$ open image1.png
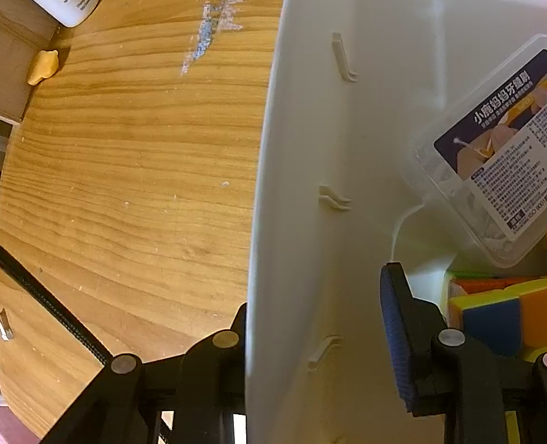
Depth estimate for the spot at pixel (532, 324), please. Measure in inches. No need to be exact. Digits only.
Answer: 3
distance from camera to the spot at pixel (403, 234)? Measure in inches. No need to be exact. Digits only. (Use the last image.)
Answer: 5
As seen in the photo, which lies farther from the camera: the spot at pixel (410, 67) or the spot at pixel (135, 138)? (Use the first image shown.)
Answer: spot at pixel (135, 138)
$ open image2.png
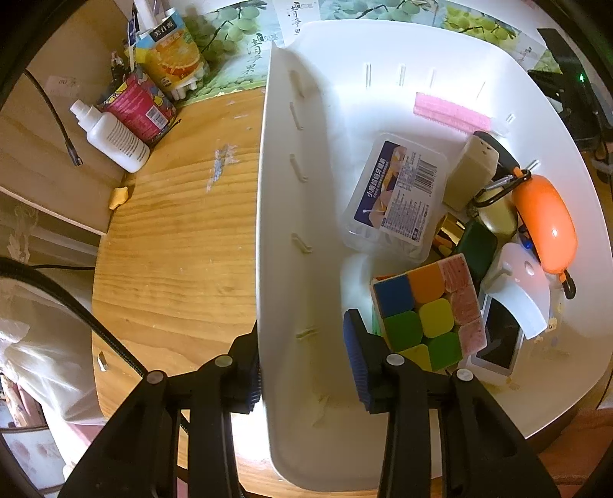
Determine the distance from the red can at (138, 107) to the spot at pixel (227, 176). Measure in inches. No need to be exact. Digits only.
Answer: 6
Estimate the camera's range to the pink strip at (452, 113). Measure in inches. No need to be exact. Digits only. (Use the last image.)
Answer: 6
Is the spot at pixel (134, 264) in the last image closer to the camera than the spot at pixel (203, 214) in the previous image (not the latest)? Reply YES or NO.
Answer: NO
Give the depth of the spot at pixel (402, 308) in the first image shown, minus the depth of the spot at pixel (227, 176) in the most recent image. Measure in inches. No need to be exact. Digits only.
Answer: -5
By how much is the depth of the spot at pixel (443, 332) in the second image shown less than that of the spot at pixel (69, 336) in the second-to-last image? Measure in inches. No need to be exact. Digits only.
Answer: 4
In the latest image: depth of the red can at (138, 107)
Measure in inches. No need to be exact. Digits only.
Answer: 7
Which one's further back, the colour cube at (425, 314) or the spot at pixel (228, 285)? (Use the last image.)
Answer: spot at pixel (228, 285)
